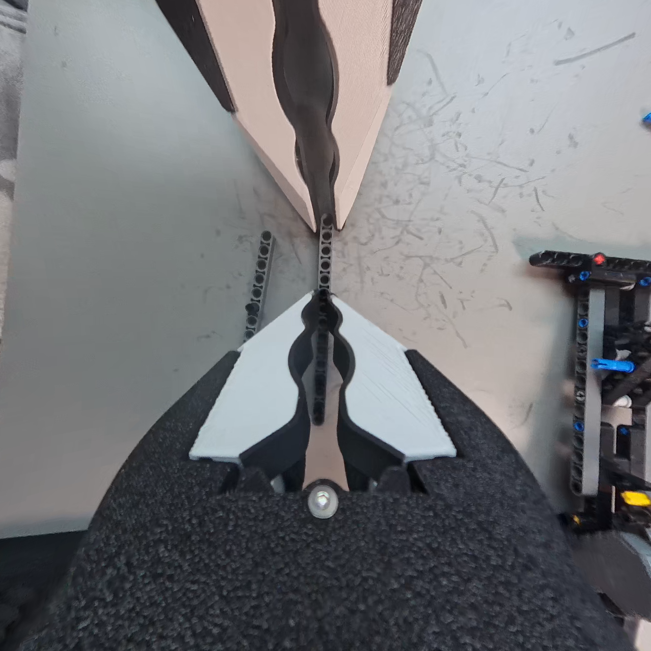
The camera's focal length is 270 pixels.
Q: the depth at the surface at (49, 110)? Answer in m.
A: Approximately 0.157 m.
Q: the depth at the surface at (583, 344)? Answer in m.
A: Approximately 0.150 m.
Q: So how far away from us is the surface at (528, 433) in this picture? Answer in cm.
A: Approximately 16.3 cm.
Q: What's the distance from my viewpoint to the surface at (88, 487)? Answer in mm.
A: Approximately 170 mm.
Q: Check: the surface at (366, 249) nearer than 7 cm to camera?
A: No.
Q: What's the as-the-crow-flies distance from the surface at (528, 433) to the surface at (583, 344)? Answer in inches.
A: Approximately 2.3 in.
